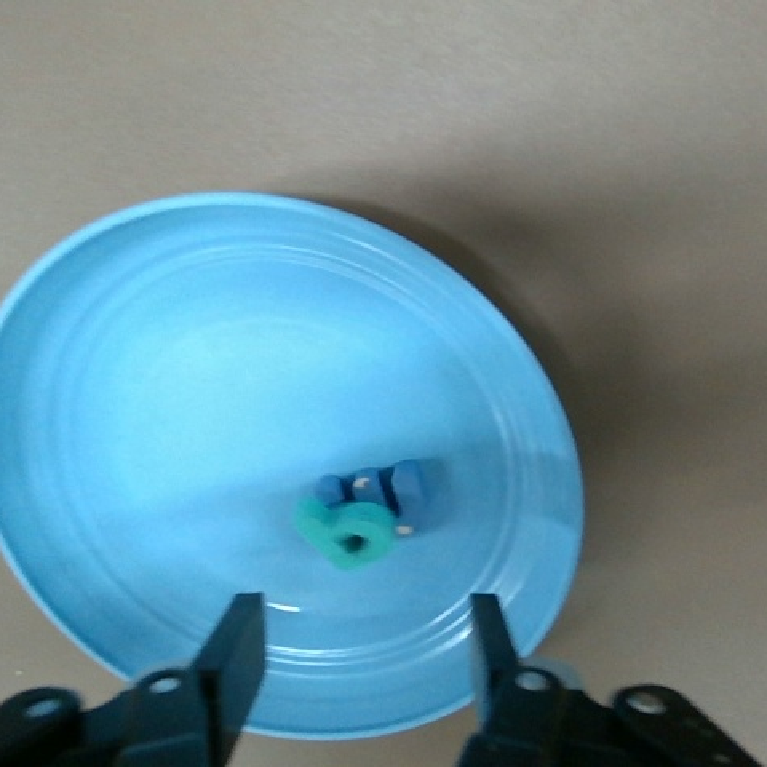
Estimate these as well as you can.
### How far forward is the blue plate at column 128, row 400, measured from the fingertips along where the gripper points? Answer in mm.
44 mm.

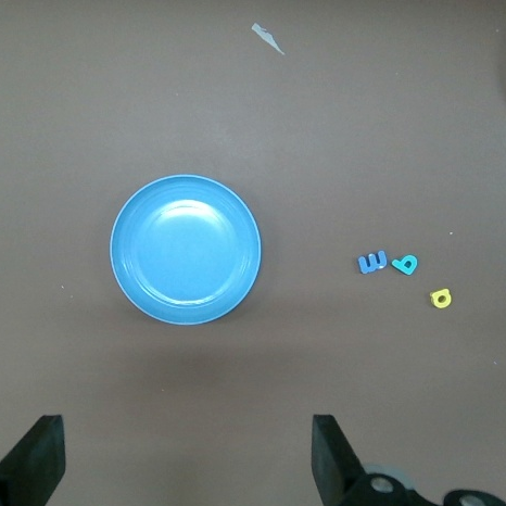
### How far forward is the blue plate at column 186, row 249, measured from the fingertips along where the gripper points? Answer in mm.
407 mm.

